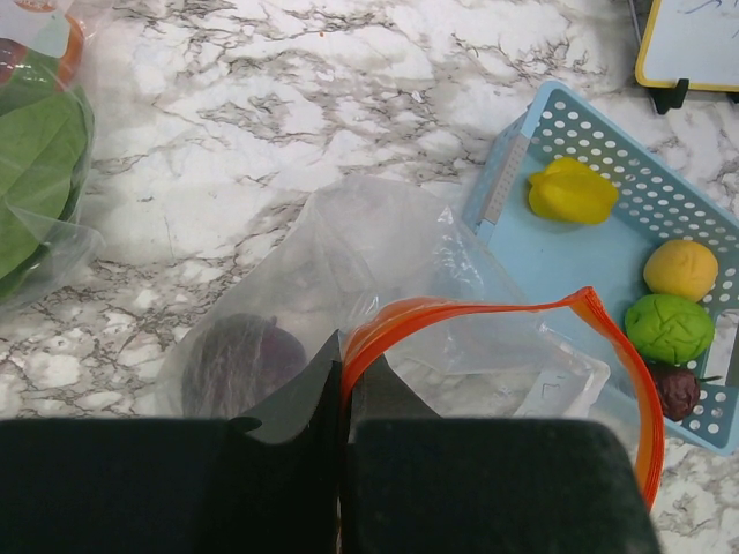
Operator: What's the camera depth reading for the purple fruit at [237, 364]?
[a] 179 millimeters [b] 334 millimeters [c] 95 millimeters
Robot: b
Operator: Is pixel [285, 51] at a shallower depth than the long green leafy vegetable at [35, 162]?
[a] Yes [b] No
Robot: b
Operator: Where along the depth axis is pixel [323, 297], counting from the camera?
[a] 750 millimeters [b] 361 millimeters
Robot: b
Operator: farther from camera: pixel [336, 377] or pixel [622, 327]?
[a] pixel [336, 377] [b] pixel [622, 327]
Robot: b
